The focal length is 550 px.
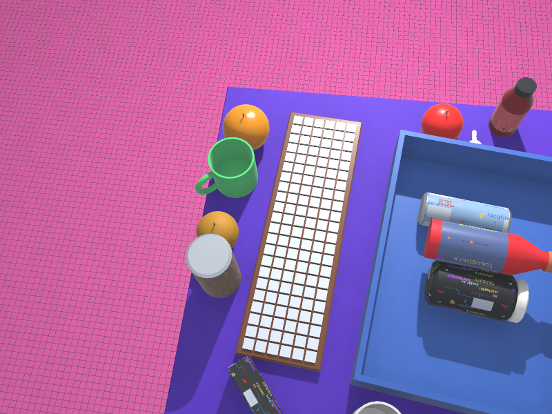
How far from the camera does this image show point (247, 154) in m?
0.932

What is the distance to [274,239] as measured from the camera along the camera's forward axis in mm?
886

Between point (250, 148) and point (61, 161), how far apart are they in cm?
141.4

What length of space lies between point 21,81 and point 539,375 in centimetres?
215.2

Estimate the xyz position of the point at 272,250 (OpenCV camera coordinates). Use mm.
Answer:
(-5, 69, 879)

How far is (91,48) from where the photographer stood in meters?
2.275

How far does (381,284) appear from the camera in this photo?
86.1 centimetres

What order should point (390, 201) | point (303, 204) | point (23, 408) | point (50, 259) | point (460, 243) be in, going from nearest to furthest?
point (460, 243), point (390, 201), point (303, 204), point (23, 408), point (50, 259)

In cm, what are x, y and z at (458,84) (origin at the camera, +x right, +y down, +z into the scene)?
(70.4, -47.2, 210.8)

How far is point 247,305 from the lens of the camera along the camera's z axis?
84.9 cm

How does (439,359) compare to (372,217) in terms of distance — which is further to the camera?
(372,217)

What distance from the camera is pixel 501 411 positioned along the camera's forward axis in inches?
28.09

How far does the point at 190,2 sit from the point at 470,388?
2033mm

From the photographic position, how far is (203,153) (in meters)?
2.049

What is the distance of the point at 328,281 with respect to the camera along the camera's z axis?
854mm

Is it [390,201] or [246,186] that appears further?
[246,186]

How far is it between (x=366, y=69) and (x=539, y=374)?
1.574 meters
